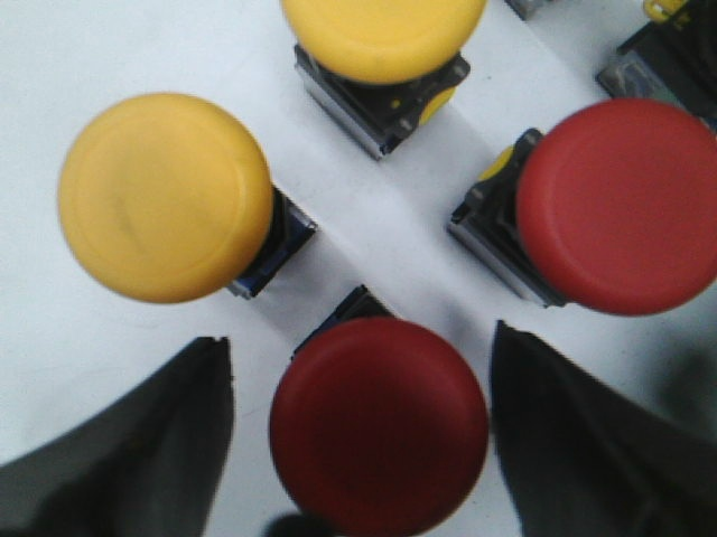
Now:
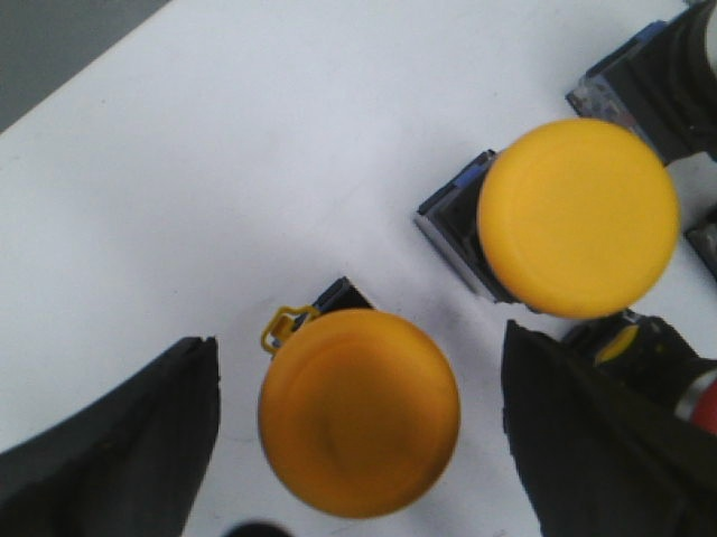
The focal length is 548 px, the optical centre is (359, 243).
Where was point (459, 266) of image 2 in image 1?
[347, 123]
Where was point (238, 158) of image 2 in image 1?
[121, 41]
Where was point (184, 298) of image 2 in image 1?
hidden
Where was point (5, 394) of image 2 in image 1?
out of view
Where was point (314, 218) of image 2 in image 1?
[203, 96]
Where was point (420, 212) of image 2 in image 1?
[298, 65]
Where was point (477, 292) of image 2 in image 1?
[375, 155]
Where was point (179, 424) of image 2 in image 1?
on the gripper
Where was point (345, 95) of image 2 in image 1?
out of view
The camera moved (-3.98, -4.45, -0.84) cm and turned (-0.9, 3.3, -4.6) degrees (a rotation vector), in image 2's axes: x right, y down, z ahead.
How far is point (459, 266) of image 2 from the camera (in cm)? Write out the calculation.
Match in image 1: (347, 123)
Lens distortion: small
Corrected for the turn = (347, 123) rotated by (0.9, -3.3, 4.6) degrees = (325, 112)
Disparity in y = 112 - 266 = -154 px
Pixels from centre = 112 - 243 = -131 px
Depth = (focal length · move down - pixels from centre · move ahead) / disparity = (548 · (-4.45) - (-131) · (-0.84)) / (-154) = (-2438.6 - 110.04) / (-154) = -2548.64 / (-154) = 16.5 cm
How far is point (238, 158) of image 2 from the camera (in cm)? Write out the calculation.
Match in image 1: (121, 41)
Lens distortion: small
Corrected for the turn = (121, 41) rotated by (0.9, -3.3, 4.6) degrees = (99, 5)
Disparity in y = 5 - 158 = -153 px
Pixels from centre = 5 - 243 = -238 px
Depth = (focal length · move down - pixels from centre · move ahead) / disparity = (548 · (-4.45) - (-238) · (-0.84)) / (-153) = (-2438.6 - 199.92) / (-153) = -2638.52 / (-153) = 17.2 cm
